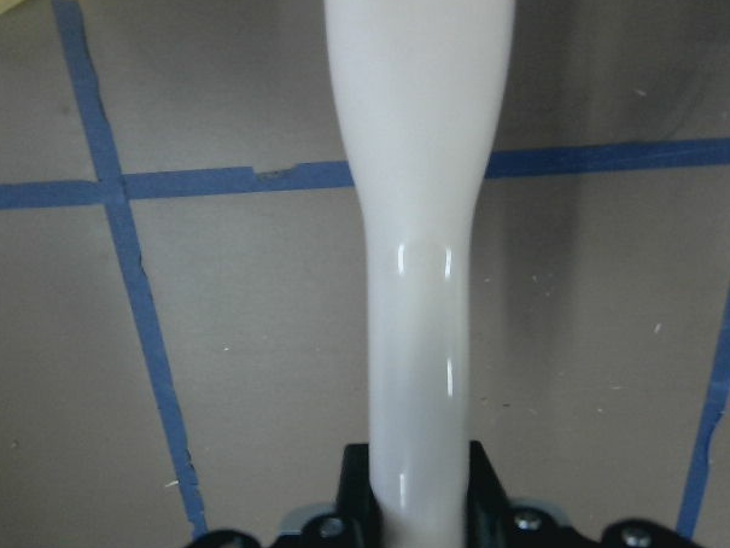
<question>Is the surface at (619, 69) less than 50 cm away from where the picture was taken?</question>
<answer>Yes</answer>
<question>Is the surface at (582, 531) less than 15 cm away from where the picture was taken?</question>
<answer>No</answer>
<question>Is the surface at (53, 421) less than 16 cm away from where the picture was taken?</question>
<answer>No</answer>
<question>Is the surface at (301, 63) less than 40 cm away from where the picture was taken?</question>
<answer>Yes</answer>
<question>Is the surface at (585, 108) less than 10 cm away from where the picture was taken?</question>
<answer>No</answer>
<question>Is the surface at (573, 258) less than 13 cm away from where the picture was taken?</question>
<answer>No</answer>
